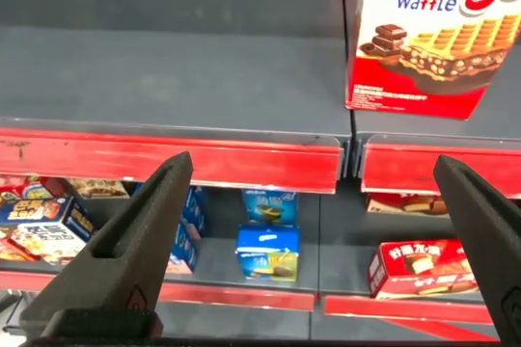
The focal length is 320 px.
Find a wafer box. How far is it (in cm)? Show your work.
Pixel: (430, 47)
Endpoints: (349, 59), (504, 59)
Span in the image = 504 - 349 = 155 px
True span: about 10.2 cm
Distance = focal length * true span / span in the image = 320 * 10.2 / 155 = 21.1 cm
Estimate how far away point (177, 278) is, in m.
0.612
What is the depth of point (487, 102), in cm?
26.5
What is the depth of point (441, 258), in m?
0.524
